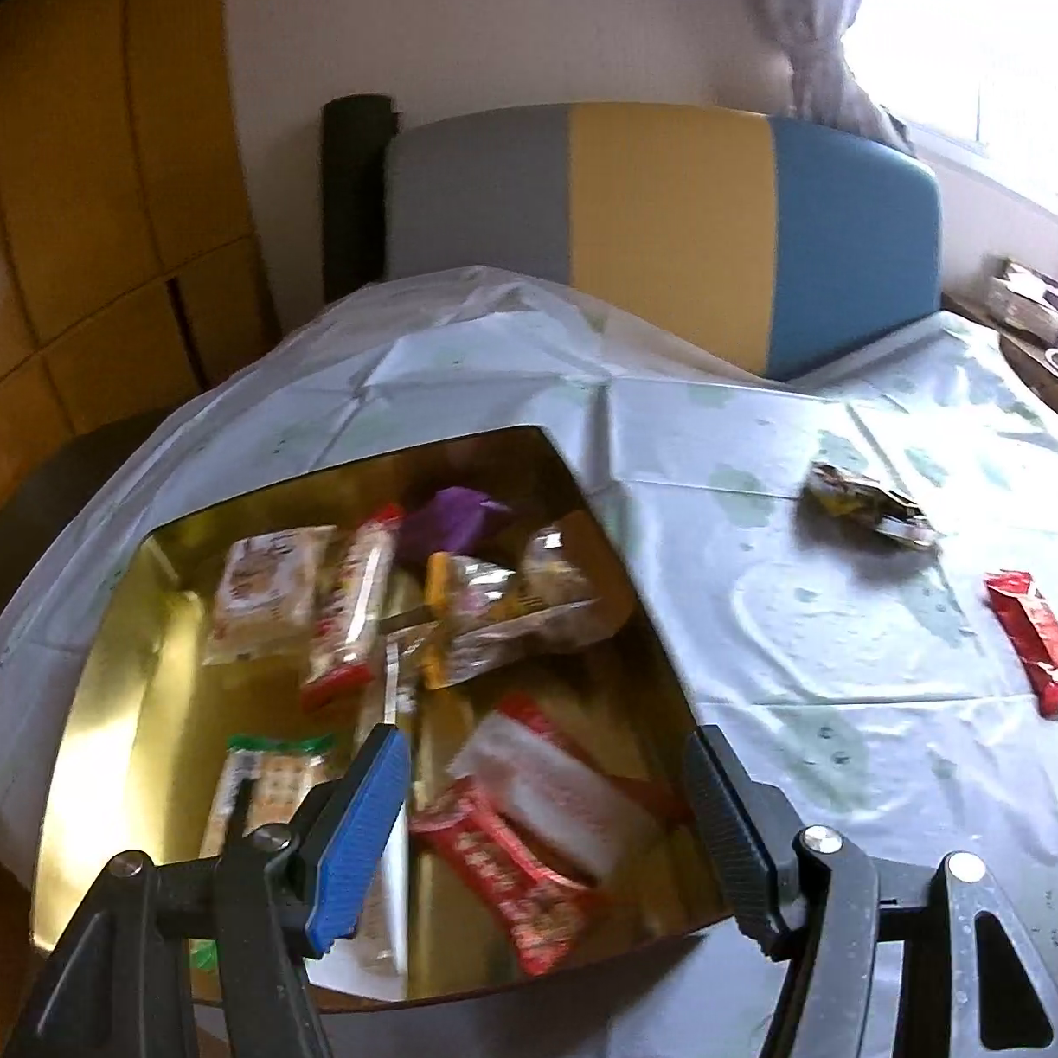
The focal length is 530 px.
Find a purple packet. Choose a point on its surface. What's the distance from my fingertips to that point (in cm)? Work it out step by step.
Where the fingertips would meet: pixel (544, 728), depth: about 13.1 cm
Purple packet: pixel (458, 518), depth: about 27.4 cm
Forward = object depth - fingertip depth = 27.4 - 13.1 = 14.3 cm
Right of the fingertips: about -4.5 cm
Down from the fingertips: about -7.2 cm
Distance = sqrt(forward^2 + right^2 + down^2) = sqrt(14.3^2 + (-4.5)^2 + (-7.2)^2) = 16.6 cm
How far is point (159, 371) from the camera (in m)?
0.84
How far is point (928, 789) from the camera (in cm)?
18.4
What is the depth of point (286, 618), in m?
0.24
